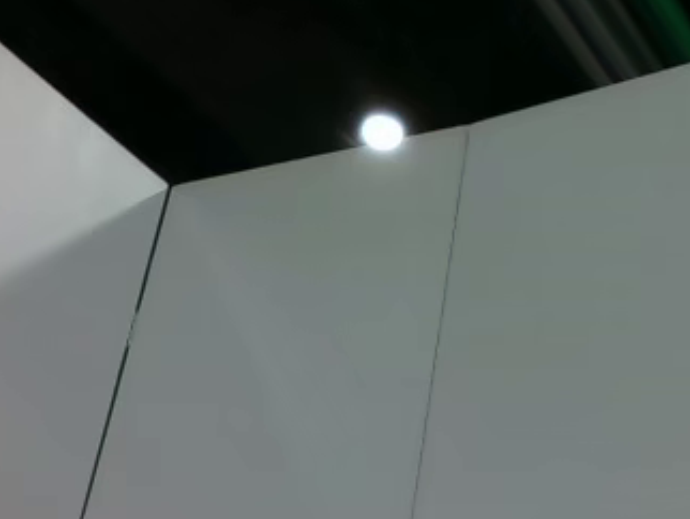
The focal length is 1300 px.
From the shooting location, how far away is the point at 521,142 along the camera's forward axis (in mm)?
1258

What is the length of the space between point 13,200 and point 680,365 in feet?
2.25

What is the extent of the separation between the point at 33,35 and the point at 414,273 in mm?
2699

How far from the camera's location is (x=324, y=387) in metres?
1.25

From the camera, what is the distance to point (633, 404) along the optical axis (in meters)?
1.05

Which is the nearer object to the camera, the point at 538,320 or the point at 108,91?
the point at 538,320

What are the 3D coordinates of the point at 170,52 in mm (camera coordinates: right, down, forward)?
(-491, -582, 3708)

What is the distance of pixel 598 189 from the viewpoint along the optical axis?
3.857 feet

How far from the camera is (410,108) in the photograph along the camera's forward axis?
3.79 meters

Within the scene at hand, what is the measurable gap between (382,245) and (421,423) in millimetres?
212

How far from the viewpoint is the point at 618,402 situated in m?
1.05

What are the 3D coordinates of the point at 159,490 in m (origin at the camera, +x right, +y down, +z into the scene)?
(-0.185, 0.231, 1.300)

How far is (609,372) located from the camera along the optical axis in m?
1.07

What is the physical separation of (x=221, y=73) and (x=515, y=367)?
274.7 centimetres

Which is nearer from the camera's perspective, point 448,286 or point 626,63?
point 448,286

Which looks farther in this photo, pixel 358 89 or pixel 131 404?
pixel 358 89

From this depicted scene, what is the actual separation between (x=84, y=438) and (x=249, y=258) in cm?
25.6

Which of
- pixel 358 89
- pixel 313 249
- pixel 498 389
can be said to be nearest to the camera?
pixel 498 389

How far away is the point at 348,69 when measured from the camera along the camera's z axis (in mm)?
3700

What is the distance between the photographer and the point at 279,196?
1416 millimetres

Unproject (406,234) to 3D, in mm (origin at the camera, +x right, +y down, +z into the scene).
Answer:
(60, -24, 1286)

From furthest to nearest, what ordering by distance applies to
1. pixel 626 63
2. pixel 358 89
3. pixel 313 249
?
pixel 358 89 > pixel 626 63 > pixel 313 249
